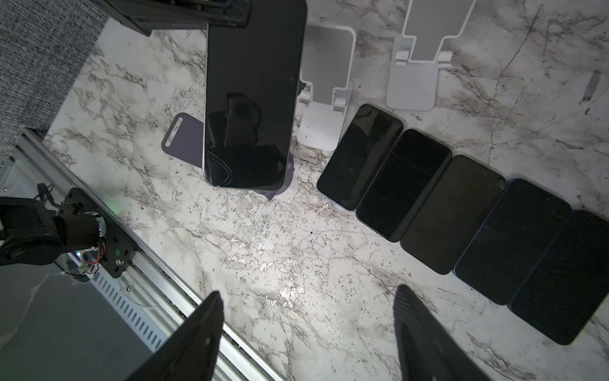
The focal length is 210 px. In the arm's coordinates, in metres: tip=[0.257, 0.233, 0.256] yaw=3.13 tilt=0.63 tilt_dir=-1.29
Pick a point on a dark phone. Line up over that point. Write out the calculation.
Dark phone: at (523, 224)
Where the gripper would land: (325, 239)
Offset right in the image ≈ 0.253 m
Offset up in the image ≈ 0.023 m
Image right, in the arm's axes = (cos(yaw), sin(yaw)) = (cos(3.13), sin(3.13)) = (-1.000, 0.012)
Image up, in the arm's axes = (-sin(yaw), cos(yaw)) = (-0.012, -1.000)
Move = offset right × image right + offset up × image up = 0.253 × (-1.000, 0.012) + 0.023 × (-0.012, -1.000) = (-0.253, -0.020) m
Target = tip + move = (0.257, 0.233) + (-0.253, -0.020) = (0.004, 0.213) m
Distance to move = √((-0.253)² + (-0.020)²) = 0.254 m
Lined up before the move (within 0.02 m)? 0.254 ≥ 0.02, so no
